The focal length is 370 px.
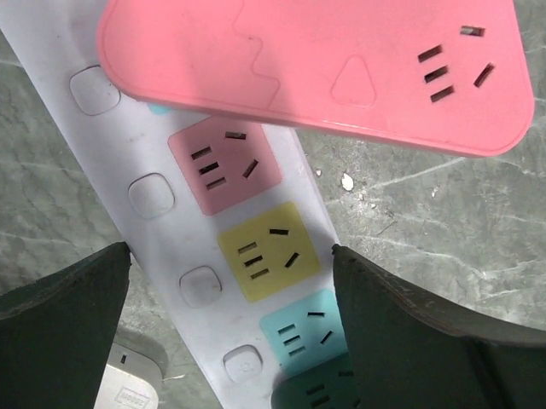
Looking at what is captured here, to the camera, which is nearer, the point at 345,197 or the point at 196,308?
the point at 196,308

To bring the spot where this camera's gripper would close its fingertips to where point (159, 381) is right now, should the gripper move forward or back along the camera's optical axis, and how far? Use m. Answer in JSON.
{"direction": "forward", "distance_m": 0.032}

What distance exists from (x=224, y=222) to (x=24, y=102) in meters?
0.099

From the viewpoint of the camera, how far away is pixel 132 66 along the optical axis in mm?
97

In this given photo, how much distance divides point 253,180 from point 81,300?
0.072m

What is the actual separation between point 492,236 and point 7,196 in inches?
9.46

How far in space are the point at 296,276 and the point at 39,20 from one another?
0.131 metres

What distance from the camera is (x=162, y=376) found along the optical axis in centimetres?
18.9

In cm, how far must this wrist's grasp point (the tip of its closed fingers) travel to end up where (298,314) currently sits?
4.2

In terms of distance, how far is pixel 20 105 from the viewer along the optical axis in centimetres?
14.6

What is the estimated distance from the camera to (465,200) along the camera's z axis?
0.641 feet

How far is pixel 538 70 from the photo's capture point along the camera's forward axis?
18.5 cm

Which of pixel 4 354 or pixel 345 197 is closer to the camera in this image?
pixel 4 354

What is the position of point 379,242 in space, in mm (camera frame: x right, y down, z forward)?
(54, 19, 192)

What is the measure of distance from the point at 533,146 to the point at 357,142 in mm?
93

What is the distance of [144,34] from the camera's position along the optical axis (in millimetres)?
96

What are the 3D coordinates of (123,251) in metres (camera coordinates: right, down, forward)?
(-0.057, 0.018, 0.135)

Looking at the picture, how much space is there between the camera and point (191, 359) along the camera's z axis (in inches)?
7.46

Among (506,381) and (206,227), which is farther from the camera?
(206,227)

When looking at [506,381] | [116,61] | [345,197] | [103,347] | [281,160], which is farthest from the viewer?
[345,197]

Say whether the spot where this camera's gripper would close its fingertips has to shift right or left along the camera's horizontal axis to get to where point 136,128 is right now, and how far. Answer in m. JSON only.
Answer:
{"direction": "left", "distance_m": 0.032}

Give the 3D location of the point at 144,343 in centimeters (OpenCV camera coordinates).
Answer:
(-6.6, 7.1, 18.3)

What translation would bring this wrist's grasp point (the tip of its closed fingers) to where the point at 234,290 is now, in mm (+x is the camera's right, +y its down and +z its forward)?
(1, 17, 3)

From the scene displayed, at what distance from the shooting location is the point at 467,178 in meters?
0.192

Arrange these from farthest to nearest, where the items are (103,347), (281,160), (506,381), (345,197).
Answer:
1. (345,197)
2. (281,160)
3. (103,347)
4. (506,381)

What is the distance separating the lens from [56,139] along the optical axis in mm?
152
